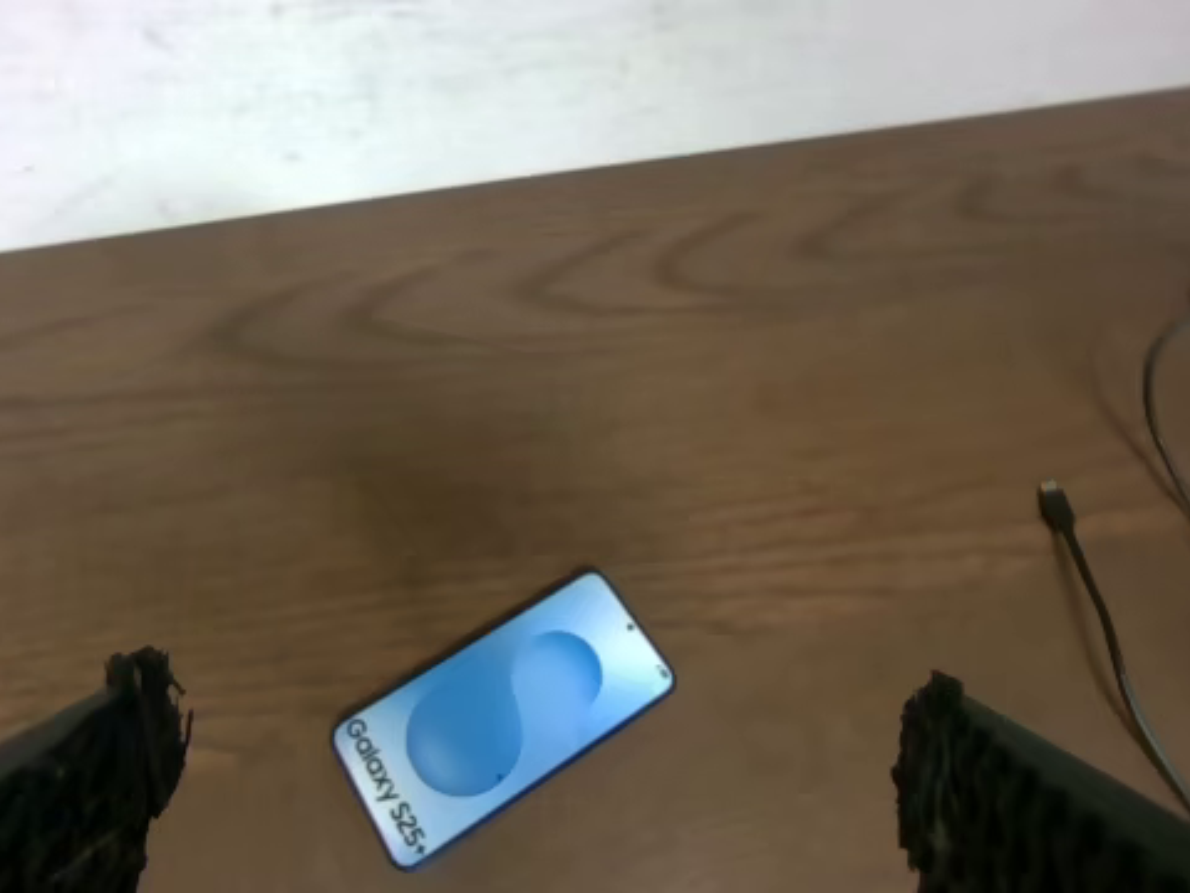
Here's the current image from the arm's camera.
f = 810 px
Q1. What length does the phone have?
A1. about 156mm

